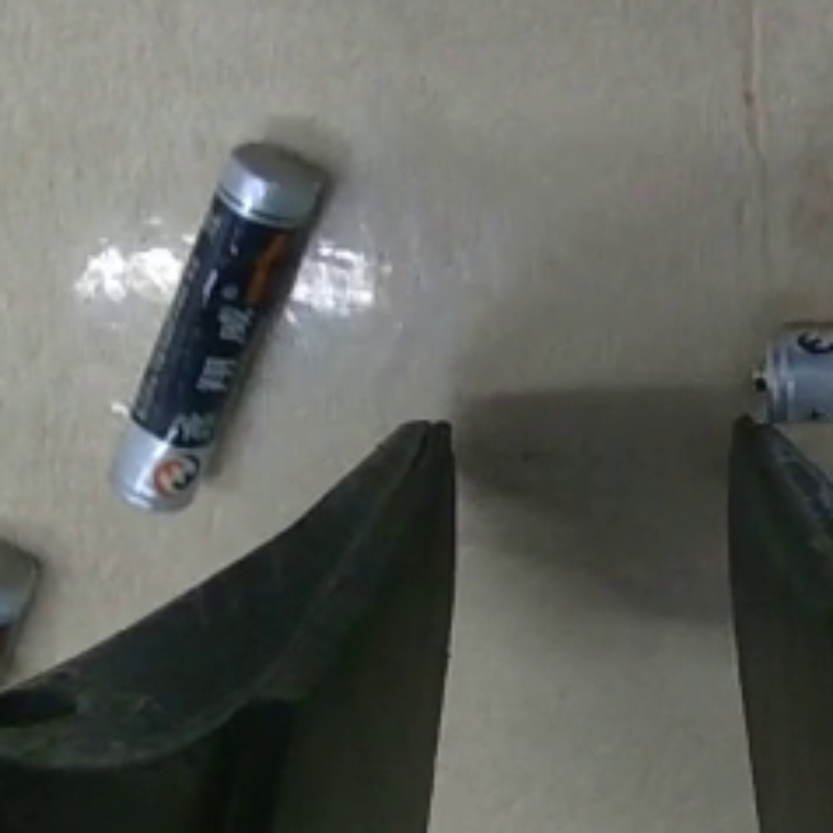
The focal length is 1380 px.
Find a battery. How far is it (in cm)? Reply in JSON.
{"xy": [243, 257], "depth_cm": 14.2}
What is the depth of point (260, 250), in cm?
14.2
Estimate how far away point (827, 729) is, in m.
0.085
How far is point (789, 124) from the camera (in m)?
0.140
